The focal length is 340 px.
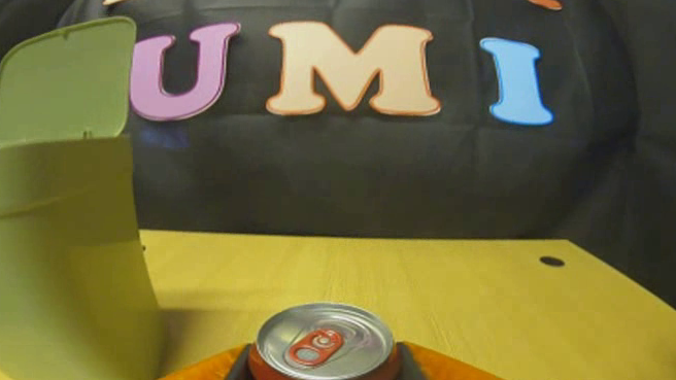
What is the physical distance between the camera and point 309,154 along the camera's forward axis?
2.308 feet

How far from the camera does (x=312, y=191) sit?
2.392 ft

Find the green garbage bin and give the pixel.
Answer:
[27,273]

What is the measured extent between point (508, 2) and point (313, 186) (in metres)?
0.727

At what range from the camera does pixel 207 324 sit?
0.363 m

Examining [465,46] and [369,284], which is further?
[465,46]

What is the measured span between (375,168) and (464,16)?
0.482 m

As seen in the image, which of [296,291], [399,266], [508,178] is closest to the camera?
[296,291]

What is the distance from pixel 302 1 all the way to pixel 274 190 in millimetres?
517

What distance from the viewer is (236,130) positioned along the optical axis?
68.6 centimetres

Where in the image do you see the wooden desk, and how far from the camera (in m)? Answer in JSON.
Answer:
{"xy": [475, 304], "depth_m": 0.438}

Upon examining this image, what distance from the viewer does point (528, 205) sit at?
715 mm

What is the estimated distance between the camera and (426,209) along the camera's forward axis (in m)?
0.734

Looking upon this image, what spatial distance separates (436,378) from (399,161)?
0.631 meters

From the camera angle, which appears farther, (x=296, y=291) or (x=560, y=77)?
(x=560, y=77)

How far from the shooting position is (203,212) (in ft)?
2.458

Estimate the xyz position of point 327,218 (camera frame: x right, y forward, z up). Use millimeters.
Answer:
(-25, 751, -76)

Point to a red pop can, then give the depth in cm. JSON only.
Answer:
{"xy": [323, 371], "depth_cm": 10.8}

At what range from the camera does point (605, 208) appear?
2.309 feet

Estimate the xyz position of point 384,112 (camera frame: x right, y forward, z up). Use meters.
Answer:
(0.100, 0.673, 0.189)
